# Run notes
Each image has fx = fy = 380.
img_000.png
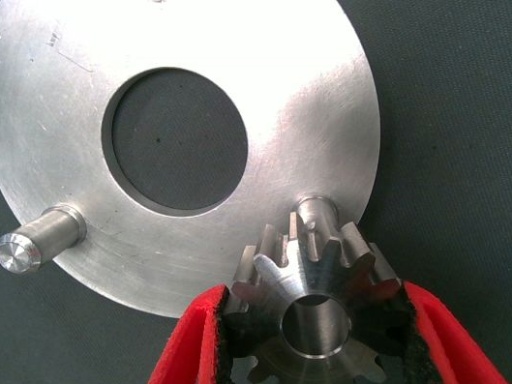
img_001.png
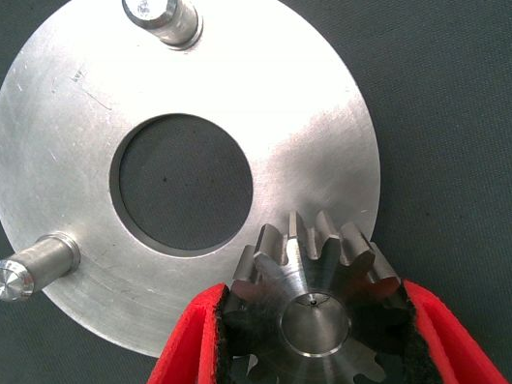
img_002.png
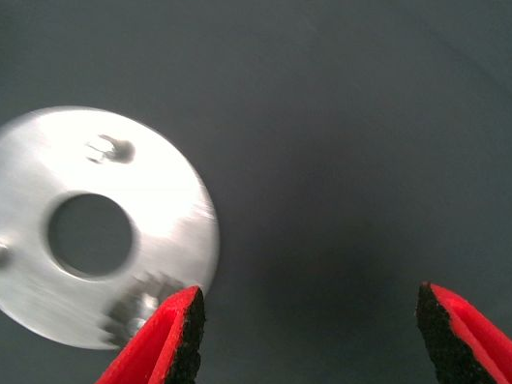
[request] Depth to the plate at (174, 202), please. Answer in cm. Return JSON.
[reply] {"value_cm": 20.6}
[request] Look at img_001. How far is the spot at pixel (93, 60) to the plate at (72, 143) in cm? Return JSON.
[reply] {"value_cm": 2.8}
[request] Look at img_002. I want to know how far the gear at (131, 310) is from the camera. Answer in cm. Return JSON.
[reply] {"value_cm": 21.7}
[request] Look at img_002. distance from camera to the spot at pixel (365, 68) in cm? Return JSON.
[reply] {"value_cm": 20.1}
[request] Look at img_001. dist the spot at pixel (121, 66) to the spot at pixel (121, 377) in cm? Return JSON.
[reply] {"value_cm": 12.0}
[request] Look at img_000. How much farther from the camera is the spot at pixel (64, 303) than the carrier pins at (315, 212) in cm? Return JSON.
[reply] {"value_cm": 4.9}
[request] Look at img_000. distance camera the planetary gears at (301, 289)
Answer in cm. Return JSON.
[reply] {"value_cm": 8.0}
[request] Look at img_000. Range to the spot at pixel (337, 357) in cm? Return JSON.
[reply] {"value_cm": 8.3}
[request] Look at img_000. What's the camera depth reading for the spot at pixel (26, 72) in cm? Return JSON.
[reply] {"value_cm": 12.4}
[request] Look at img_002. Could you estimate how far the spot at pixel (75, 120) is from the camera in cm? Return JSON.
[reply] {"value_cm": 19.8}
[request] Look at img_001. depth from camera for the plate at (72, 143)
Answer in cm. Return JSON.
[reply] {"value_cm": 12.9}
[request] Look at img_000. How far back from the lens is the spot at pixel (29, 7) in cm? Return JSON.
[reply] {"value_cm": 11.9}
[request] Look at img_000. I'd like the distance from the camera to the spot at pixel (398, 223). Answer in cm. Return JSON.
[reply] {"value_cm": 13.0}
